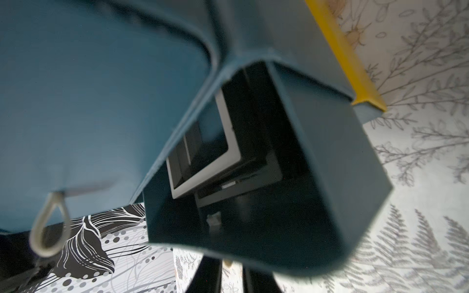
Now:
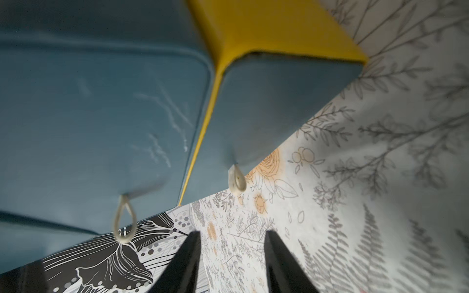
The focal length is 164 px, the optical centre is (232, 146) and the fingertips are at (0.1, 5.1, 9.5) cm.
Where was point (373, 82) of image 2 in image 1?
[383, 121]
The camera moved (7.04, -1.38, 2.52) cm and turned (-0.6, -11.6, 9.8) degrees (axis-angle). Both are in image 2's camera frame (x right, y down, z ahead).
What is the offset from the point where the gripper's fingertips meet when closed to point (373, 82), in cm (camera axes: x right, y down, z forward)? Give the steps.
Same point in image 1: (383, 121)
Lens distortion: small
Without the rotation = (383, 121) rotated by (0.6, 11.6, -9.8) degrees = (451, 77)
Shift in x = 451 - 373 = 78 px
Pixels from centre = 451 - 232 = 219 px
Depth = (focal length * move right - pixels from centre * move ahead) / shift = (164 * 7.04 - 219 * 2.52) / 78 = (1154.56 - 551.88) / 78 = 602.68 / 78 = 7.7 cm
Right of the camera ≈ 6.6 cm
Down from the camera ≈ -2.8 cm
From the fingertips = (right, down, depth) - fingertips = (6.6, -2.8, 7.7) - (0.1, 5.1, 9.5) = (6.5, -7.9, -1.8) cm
Between the fingers? no
